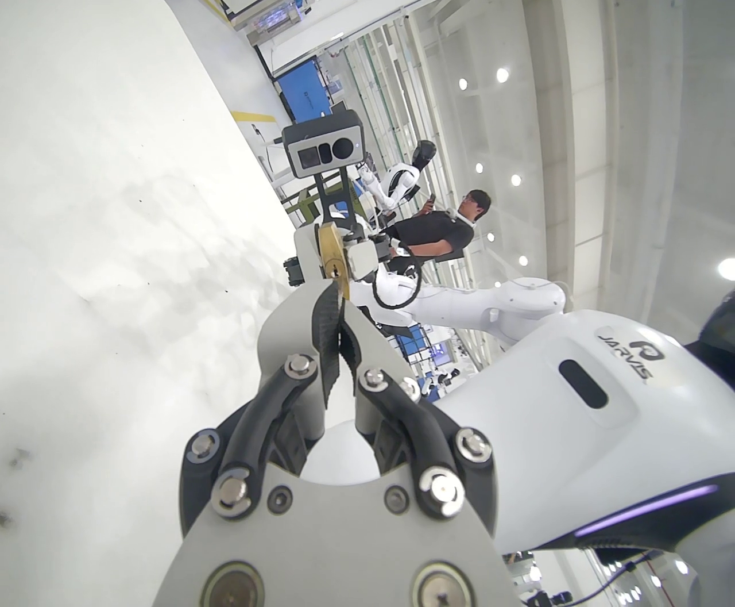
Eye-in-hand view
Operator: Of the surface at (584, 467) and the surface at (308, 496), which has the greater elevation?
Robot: surface at (584, 467)
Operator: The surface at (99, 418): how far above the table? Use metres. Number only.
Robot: 0.000
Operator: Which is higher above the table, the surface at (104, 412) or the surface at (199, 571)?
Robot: surface at (199, 571)
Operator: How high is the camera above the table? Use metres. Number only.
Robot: 0.181
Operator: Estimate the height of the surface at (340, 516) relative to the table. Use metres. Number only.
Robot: 0.153
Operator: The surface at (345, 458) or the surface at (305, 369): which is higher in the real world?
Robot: surface at (305, 369)
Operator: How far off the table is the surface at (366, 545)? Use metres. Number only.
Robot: 0.158
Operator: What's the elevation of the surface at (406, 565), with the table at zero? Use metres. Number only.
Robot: 0.164
